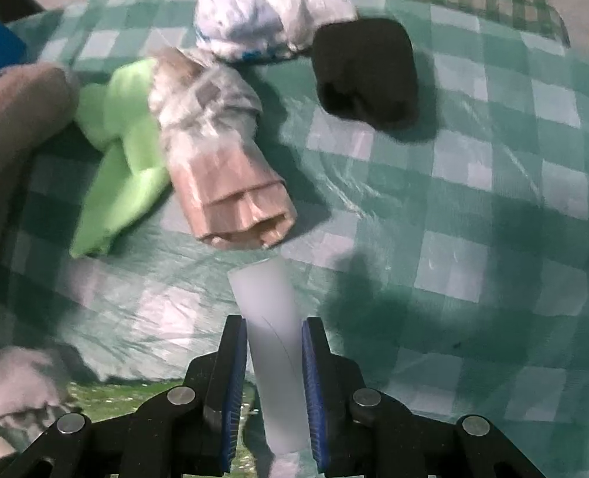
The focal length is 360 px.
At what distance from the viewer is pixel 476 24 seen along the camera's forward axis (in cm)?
19.2

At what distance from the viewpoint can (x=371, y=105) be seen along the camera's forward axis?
0.15m

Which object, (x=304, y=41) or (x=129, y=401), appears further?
(x=304, y=41)

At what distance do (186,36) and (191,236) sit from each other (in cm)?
14.7

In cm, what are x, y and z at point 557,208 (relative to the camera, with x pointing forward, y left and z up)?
(16.3, -14.8, 1.7)

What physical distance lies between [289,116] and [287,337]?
126mm

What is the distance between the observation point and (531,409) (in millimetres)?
145

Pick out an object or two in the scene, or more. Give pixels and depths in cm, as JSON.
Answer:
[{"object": "black folded cloth", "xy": [364, 72], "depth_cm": 14.6}, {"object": "tablecloth", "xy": [551, 221], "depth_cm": 16.3}, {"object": "light green cloth", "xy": [120, 150], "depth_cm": 19.2}, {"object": "white foam roll", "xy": [273, 344], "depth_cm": 12.1}]

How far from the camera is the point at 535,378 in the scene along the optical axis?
0.15m

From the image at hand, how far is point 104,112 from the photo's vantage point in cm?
21.0

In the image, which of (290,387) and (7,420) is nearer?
(290,387)

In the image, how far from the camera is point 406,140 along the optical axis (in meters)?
0.18

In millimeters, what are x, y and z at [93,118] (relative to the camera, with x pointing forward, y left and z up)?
(211, 137, 84)

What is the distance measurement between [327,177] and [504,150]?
103mm

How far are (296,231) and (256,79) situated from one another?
0.10 meters

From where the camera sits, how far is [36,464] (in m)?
0.04

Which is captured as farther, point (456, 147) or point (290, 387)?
point (456, 147)

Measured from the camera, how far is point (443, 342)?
16.1cm
